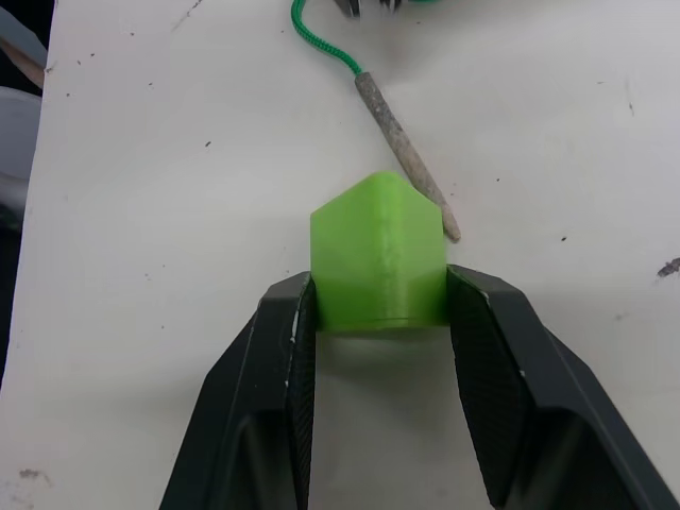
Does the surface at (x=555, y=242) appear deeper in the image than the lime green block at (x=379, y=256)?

Yes

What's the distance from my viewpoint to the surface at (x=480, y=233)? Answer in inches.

4.2 inches

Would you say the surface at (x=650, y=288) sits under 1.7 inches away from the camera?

No

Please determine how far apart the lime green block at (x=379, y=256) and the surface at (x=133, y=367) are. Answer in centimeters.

6.9 centimeters

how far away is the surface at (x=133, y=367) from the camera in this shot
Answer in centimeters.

10.2 centimeters

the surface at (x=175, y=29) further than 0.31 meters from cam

No

